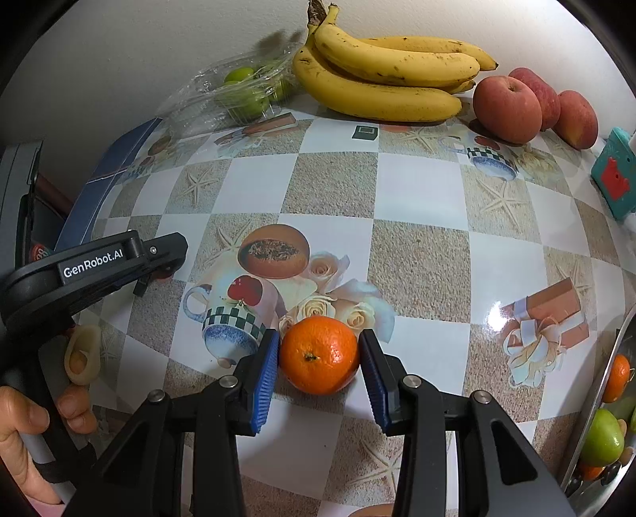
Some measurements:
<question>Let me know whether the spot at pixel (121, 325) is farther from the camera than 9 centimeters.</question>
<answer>yep</answer>
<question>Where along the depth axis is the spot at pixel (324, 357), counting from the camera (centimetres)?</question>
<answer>10.2 centimeters</answer>
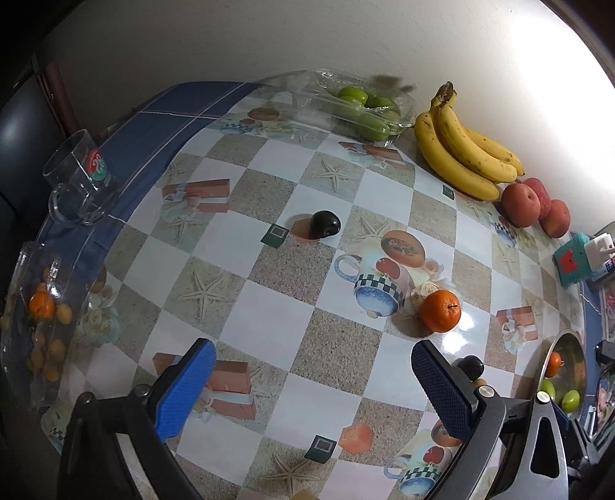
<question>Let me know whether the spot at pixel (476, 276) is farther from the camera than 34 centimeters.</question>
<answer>nope</answer>
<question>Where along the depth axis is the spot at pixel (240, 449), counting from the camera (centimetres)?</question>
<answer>15.1 centimeters</answer>
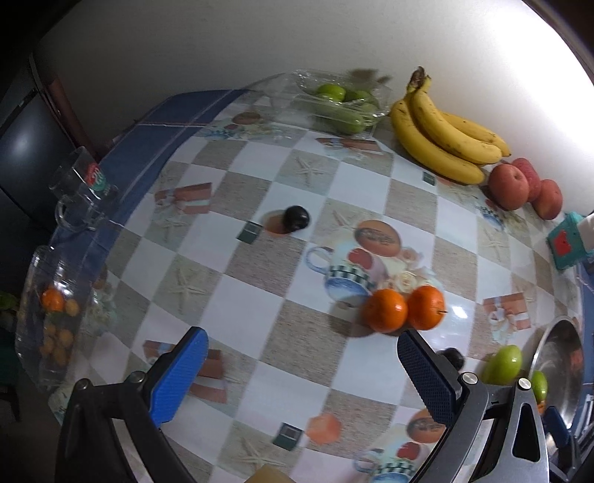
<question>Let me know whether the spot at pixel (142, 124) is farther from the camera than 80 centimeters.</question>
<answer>nope</answer>
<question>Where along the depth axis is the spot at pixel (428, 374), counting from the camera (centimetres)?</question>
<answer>7.5 centimeters</answer>
